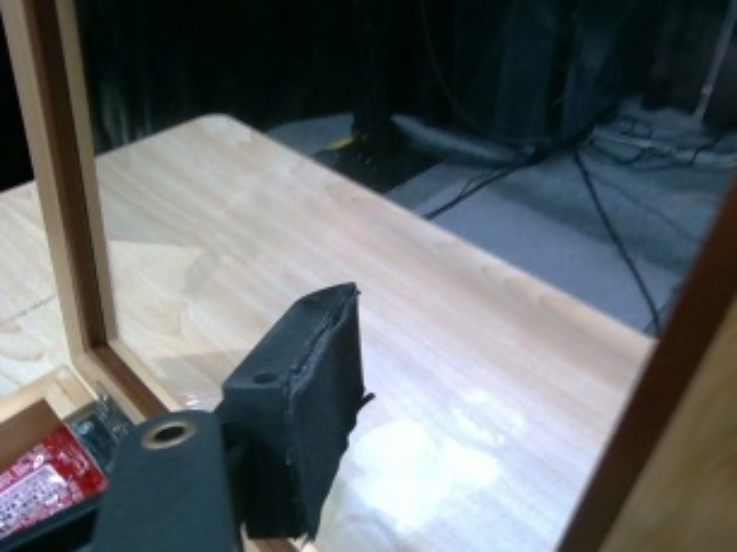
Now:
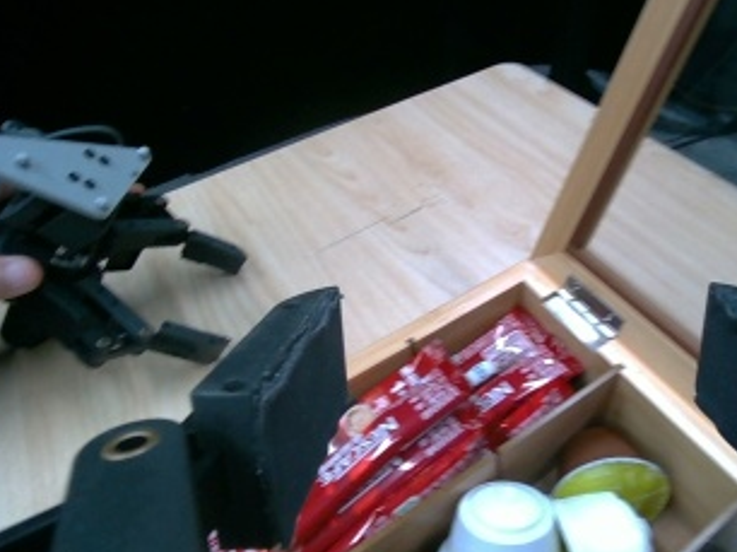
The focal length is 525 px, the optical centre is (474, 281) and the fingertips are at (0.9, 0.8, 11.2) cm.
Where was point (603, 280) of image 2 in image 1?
[123, 384]
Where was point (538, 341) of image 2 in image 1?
[76, 475]
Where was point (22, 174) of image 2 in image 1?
out of view
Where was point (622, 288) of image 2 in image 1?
[139, 391]
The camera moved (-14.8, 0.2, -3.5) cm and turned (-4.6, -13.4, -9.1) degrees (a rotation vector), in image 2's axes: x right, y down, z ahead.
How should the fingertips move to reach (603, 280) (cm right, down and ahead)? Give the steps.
Match in image 1: (123, 384)
Lens distortion: small
With the camera's turn undone = (123, 384) rotated by (4.6, 13.4, 9.1) degrees = (274, 291)
Shift in x = 274 - 603 = -329 px
Pixels from centre = 274 - 474 = -200 px
Depth = (focal length * move right - pixels from centre * move ahead) / shift = (525 * (-14.8) - (-200) * (-3.5)) / (-329) = (-7770 - 700) / (-329) = -8470 / (-329) = 25.7 cm
Right of the camera = (x - centre x) * depth / focal length = (603 - 474) * 25.7 / 525 = 6.3 cm
Down from the camera = (y - centre y) * depth / focal length = (280 - 281) * 25.7 / 525 = 0.0 cm
Offset = (right, down, depth) - fingertips = (6.3, 0.0, 25.7) - (0.9, 0.8, 11.2) = (5.4, -0.8, 14.5) cm
Between the fingers? no
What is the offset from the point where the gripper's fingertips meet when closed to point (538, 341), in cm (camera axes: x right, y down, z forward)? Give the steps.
Match in image 1: (76, 475)
Lens distortion: small
With the camera's turn undone = (76, 475) rotated by (4.6, 13.4, 9.1) degrees = (230, 360)
Shift in x = 230 - 538 = -308 px
Pixels from centre = 230 - 474 = -244 px
Depth = (focal length * move right - pixels from centre * move ahead) / shift = (525 * (-14.8) - (-244) * (-3.5)) / (-308) = (-7770 - 854) / (-308) = -8624 / (-308) = 28.0 cm
Right of the camera = (x - centre x) * depth / focal length = (538 - 474) * 28.0 / 525 = 3.4 cm
Down from the camera = (y - centre y) * depth / focal length = (341 - 281) * 28.0 / 525 = 3.2 cm
Offset = (right, down, depth) - fingertips = (3.4, 3.2, 28.0) - (0.9, 0.8, 11.2) = (2.5, 2.4, 16.8) cm
Between the fingers? no
